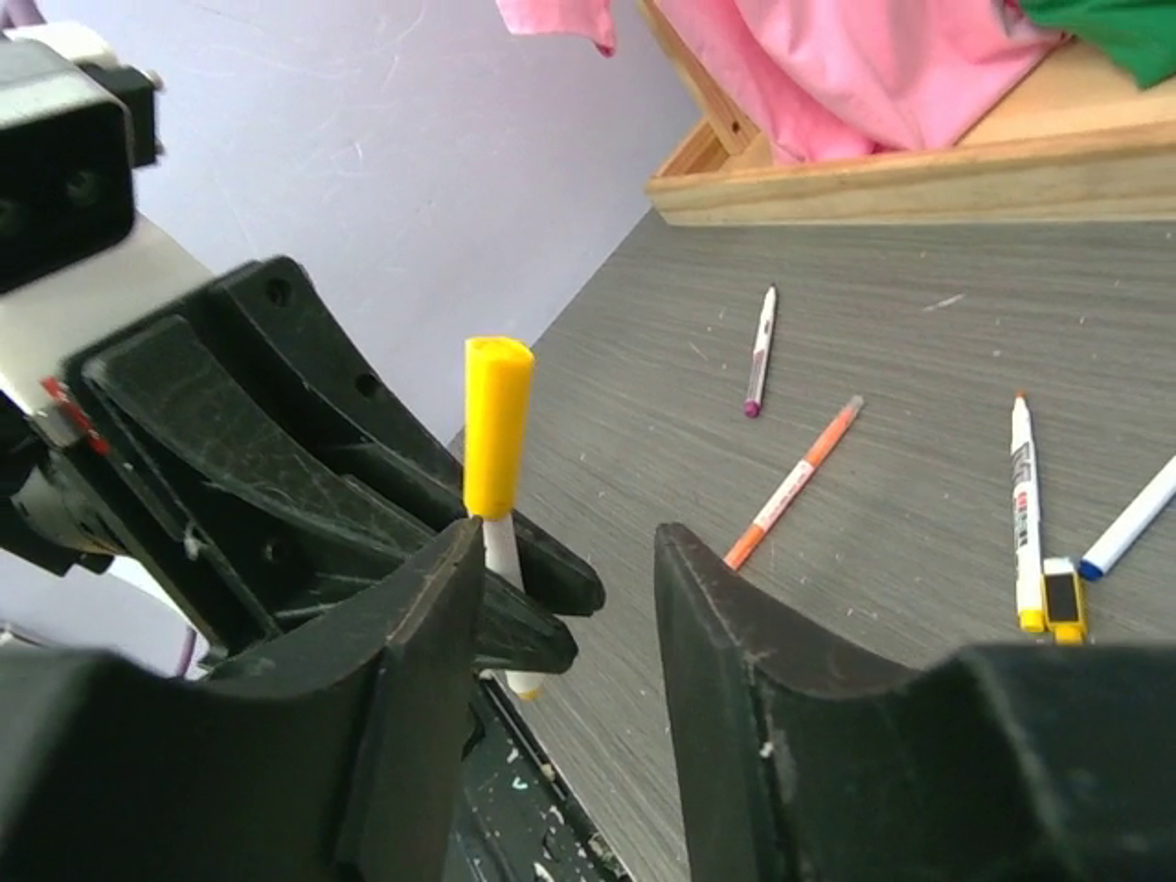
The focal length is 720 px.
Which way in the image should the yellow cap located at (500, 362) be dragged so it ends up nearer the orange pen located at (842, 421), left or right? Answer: Right
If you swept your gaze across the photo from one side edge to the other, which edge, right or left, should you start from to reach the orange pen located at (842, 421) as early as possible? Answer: Right
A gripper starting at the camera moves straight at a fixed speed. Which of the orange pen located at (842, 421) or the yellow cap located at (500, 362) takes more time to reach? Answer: The orange pen
